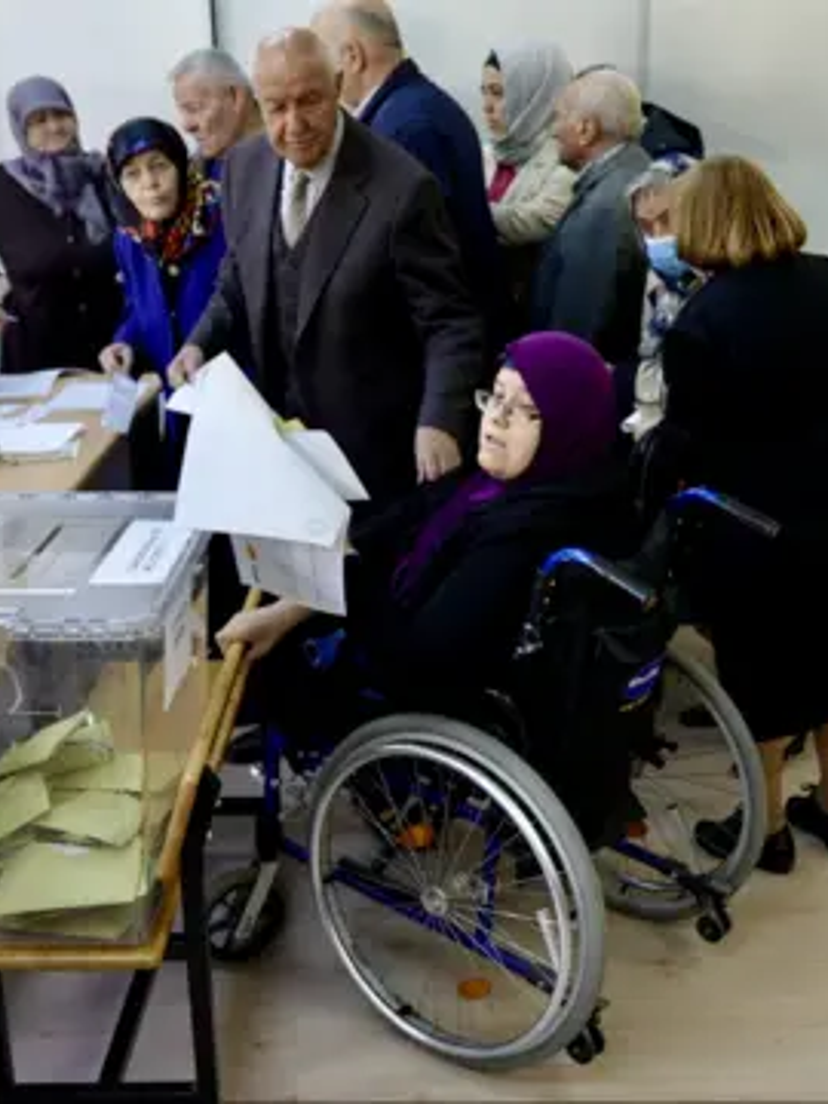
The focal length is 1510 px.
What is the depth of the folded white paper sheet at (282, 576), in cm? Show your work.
Edges: (237, 568), (344, 581)
Actual size ~ 14.3 cm
Size in pixels = sqrt((344 - 237)**2 + (581 - 568)**2) = 108 px
Distance from the camera = focal length * actual size / size in pixels = 1510 * 14.3 / 108 = 199.9 cm
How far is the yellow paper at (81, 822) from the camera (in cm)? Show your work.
Edges: (34, 821), (139, 831)
Actual size ~ 11.9 cm
Size in pixels = sqrt((139 - 34)**2 + (831 - 821)**2) = 105 px
Distance from the camera = focal length * actual size / size in pixels = 1510 * 11.9 / 105 = 171.1 cm
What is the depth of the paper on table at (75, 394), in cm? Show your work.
Edges: (45, 403), (107, 403)
Actual size ~ 13.3 cm
Size in pixels = 107 - 45 = 62 px
Distance from the camera = focal length * actual size / size in pixels = 1510 * 13.3 / 62 = 323.9 cm
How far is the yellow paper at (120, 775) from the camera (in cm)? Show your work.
Edges: (52, 781), (173, 780)
Actual size ~ 13.9 cm
Size in pixels = sqrt((173 - 52)**2 + (781 - 780)**2) = 121 px
Distance from the camera = focal length * actual size / size in pixels = 1510 * 13.9 / 121 = 173.5 cm
